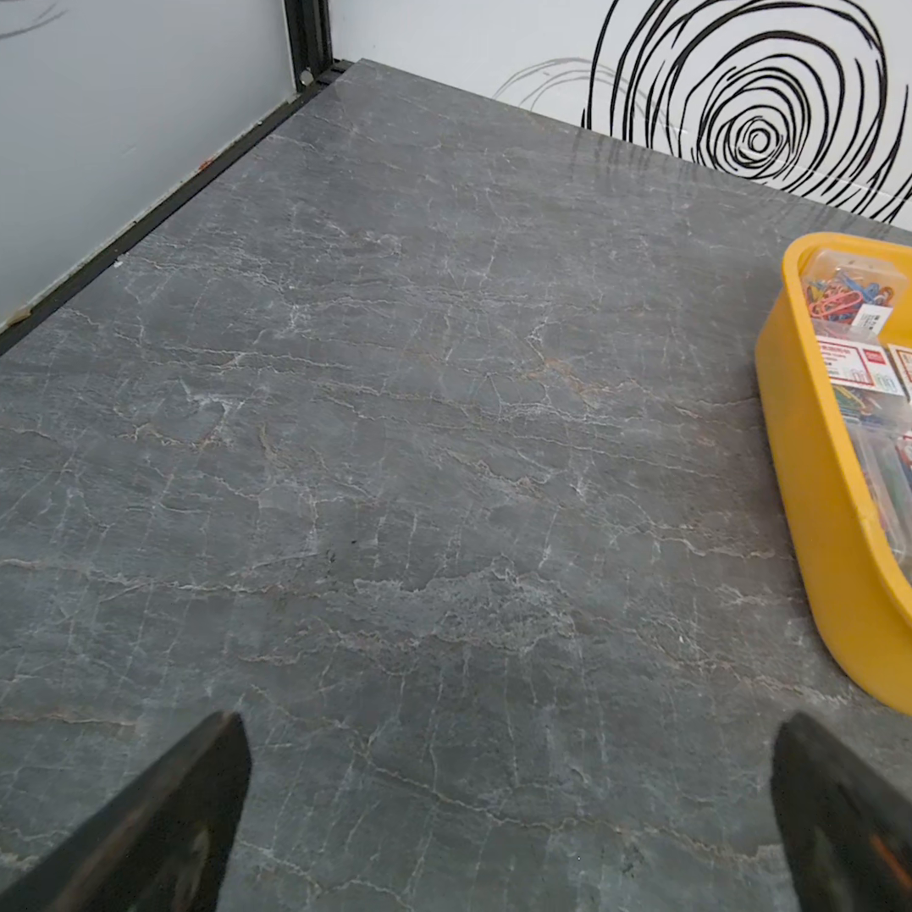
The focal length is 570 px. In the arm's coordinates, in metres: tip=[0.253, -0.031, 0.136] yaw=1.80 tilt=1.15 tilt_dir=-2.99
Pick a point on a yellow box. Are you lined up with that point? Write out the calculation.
Yellow box: at (874, 631)
Going straight down, the gripper lands at: (443, 818)
Error right in the image: about 0.155 m
Error up in the image: about 0.053 m
Image right, in the arm's axes = (cos(yaw), sin(yaw)) = (cos(1.80), sin(1.80)) = (-0.227, 0.974)
Image up, in the arm's axes = (-sin(yaw), cos(yaw)) = (-0.974, -0.227)
Move = error right * image right + error up * image up = 0.155 * (-0.227, 0.974) + 0.053 * (-0.974, -0.227) = (-0.087, 0.139) m
Target = tip + move = (0.253, -0.031) + (-0.087, 0.139) = (0.166, 0.108) m
Length of the move = sqrt((-0.087)^2 + 0.139^2) = 0.164 m
Lined up (within 0.02 m)? 0.164 >= 0.02, so no
